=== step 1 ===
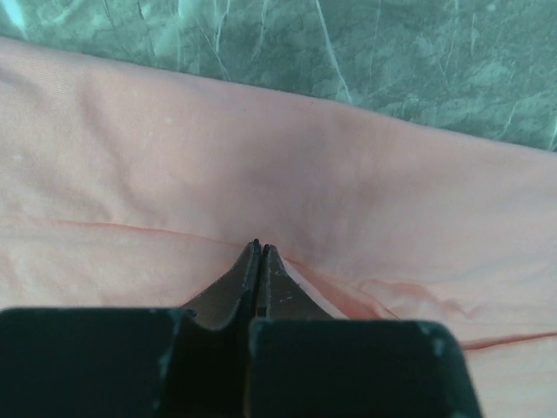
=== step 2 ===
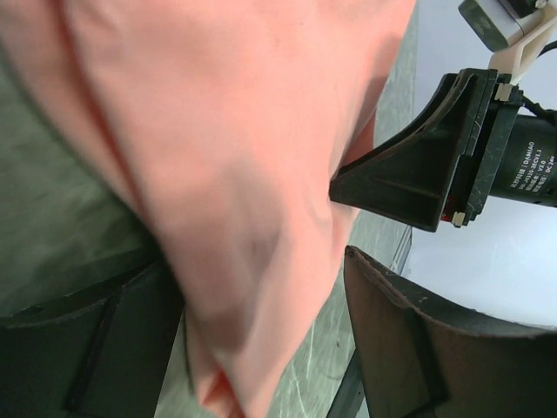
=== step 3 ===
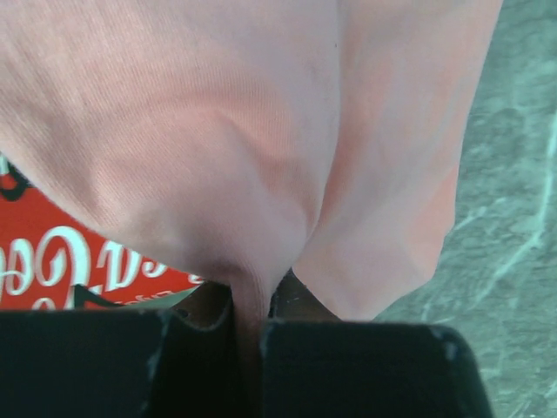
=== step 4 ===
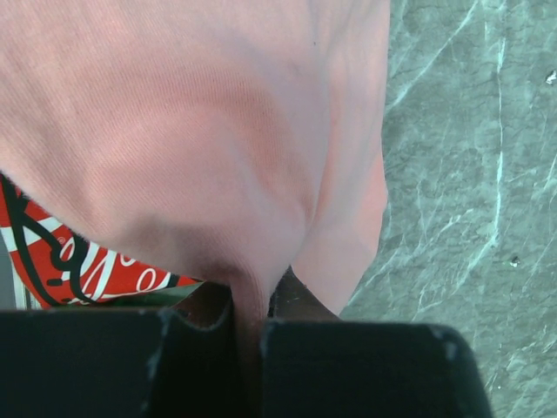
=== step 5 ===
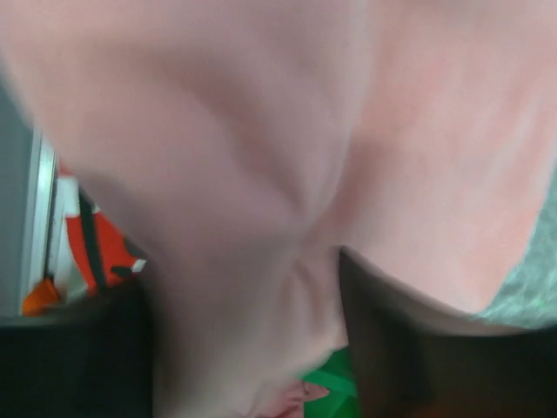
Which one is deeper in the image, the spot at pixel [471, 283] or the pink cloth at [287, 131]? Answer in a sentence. Between the pink cloth at [287, 131] and the spot at pixel [471, 283], the object deeper in the scene is the spot at pixel [471, 283].
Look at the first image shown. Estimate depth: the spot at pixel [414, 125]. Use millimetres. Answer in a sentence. The photo places the spot at pixel [414, 125] at a depth of 157mm.
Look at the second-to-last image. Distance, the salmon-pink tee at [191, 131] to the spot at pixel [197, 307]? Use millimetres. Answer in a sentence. Taking depth into account, the salmon-pink tee at [191, 131] and the spot at pixel [197, 307] are 56mm apart.
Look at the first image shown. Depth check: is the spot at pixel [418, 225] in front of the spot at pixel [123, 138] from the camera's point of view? no
